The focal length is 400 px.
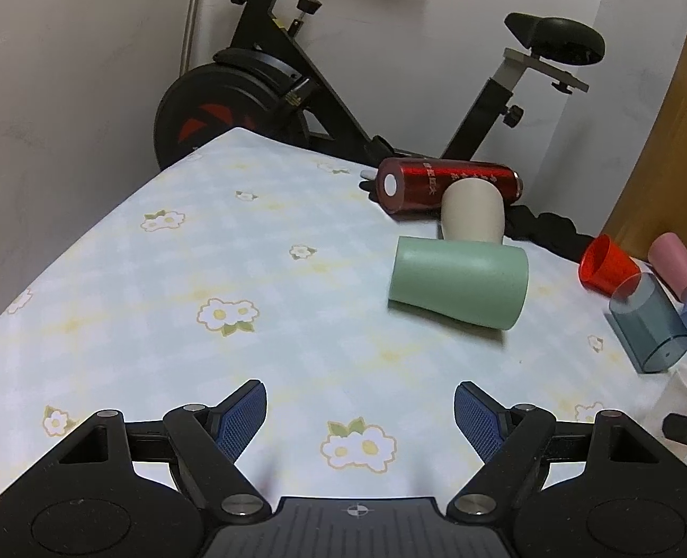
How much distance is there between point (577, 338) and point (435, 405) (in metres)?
0.187

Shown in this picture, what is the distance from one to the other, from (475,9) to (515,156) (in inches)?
16.81

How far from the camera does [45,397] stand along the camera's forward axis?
0.649 ft

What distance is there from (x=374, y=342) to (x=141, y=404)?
0.170 metres

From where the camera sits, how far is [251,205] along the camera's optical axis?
41.0 cm

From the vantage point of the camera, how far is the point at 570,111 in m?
0.830

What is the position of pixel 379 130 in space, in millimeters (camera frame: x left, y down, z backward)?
(-97, -416, -1044)

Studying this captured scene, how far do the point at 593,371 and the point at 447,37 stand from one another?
89.7 centimetres

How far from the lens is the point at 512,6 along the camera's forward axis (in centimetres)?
75.2

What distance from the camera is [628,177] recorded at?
1.656 feet

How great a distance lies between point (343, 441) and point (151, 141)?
3.546ft

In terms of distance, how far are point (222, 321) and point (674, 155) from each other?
612 mm

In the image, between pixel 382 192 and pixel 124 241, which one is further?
pixel 382 192

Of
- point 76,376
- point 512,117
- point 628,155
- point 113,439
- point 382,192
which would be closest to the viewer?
point 113,439

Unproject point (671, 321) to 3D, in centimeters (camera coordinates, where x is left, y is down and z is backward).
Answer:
(-31.7, 3.8, -28.2)

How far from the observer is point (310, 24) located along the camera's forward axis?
91.4cm

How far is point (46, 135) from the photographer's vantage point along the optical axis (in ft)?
2.111

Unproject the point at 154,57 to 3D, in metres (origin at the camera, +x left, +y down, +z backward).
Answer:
(0.522, -0.605, -0.863)

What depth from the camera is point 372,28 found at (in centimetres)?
88.5

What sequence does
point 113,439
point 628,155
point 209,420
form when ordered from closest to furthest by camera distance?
point 113,439
point 209,420
point 628,155

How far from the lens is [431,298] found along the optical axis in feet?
0.968

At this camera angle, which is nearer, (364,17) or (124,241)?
(124,241)

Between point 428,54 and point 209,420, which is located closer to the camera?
point 209,420
